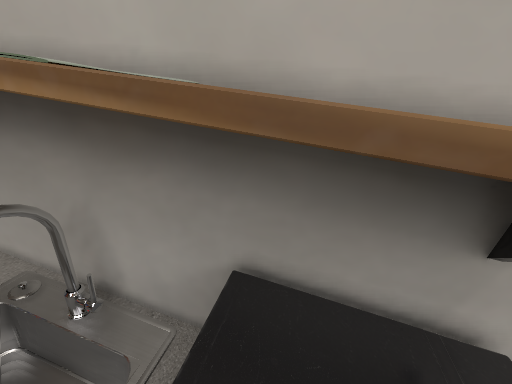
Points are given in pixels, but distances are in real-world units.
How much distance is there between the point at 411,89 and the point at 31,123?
28.29 inches

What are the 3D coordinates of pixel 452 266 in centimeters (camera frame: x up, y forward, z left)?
(-11.8, 34.4, -31.0)

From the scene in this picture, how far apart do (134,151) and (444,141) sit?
1.541 ft

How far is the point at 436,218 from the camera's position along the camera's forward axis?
32.4cm

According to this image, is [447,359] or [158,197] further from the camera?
[158,197]

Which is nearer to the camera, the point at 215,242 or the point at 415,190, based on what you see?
the point at 415,190

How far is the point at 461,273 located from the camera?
34.4cm

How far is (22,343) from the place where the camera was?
629 mm

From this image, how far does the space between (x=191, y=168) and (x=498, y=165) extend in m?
0.39

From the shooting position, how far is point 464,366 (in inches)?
12.37

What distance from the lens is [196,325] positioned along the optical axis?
1.933ft

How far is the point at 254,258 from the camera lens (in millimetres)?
448

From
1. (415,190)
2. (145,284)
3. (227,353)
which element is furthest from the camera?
(145,284)

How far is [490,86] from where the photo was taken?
0.26 metres

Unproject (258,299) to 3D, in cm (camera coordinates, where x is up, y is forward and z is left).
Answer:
(-18.4, 37.3, -0.4)

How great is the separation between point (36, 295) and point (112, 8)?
0.74 m

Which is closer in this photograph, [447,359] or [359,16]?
[359,16]

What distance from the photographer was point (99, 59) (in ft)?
1.24

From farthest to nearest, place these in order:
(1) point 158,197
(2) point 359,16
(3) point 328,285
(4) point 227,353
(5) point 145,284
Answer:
(5) point 145,284
(1) point 158,197
(3) point 328,285
(4) point 227,353
(2) point 359,16

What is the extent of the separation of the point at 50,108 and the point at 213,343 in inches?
21.51

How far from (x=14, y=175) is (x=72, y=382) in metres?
0.57

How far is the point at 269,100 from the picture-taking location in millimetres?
98

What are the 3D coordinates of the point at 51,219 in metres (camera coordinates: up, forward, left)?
(-0.057, 0.455, 0.427)
